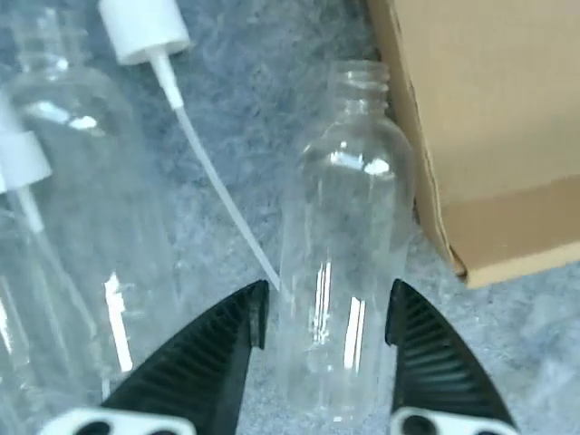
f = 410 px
From this photo, how wide is the bottle in metres? 0.05 metres
What's the z-distance of the grey table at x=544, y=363 from the camera in metres? 0.18 metres
Tell me how long the bottle is, end to end. [metres] 0.15 metres
distance camera the bottle
[metres] 0.16 metres
What's the distance between the cardboard box at x=480, y=109 and the grey table in metres? 0.11 metres
